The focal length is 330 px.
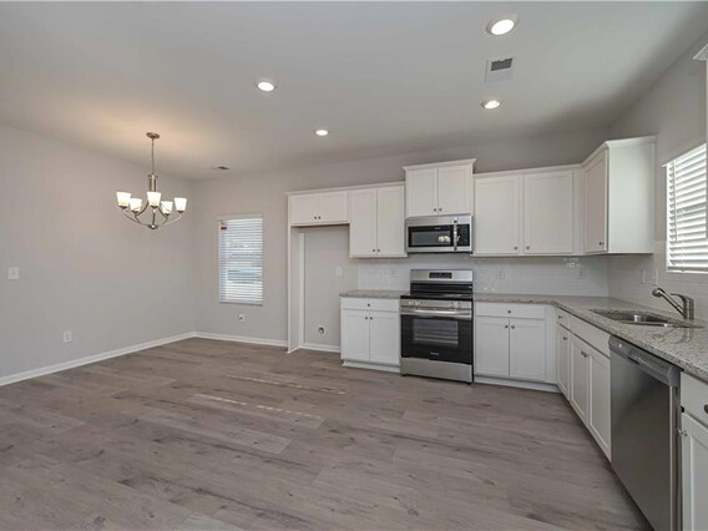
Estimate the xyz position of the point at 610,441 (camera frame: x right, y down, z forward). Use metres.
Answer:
(1.60, 1.10, 2.06)

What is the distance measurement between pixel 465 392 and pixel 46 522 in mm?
3261

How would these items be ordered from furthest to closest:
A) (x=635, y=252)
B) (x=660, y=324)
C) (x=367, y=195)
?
(x=367, y=195), (x=635, y=252), (x=660, y=324)

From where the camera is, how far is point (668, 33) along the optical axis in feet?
7.00

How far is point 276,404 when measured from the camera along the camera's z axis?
10.2ft

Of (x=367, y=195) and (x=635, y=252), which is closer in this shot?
(x=635, y=252)

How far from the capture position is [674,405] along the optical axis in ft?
4.71

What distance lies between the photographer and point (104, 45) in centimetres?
219

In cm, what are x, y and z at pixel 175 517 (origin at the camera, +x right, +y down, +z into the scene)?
(-96, 135, 172)

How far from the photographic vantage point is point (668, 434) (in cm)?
147

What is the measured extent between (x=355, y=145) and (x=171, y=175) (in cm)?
334

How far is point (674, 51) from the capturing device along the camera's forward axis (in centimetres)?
232

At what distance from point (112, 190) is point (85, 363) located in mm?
2384

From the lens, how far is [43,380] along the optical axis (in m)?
3.64

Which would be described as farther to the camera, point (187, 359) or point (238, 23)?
point (187, 359)

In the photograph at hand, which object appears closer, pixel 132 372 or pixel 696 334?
pixel 696 334

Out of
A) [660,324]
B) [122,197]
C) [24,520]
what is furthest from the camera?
[122,197]

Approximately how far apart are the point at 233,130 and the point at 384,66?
1952mm

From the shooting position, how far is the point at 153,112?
318 centimetres

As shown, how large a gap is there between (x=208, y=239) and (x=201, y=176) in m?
1.11

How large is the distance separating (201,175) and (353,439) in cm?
489

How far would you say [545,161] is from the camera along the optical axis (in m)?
3.92

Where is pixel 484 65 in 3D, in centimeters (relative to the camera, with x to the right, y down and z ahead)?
(98, -151, 248)
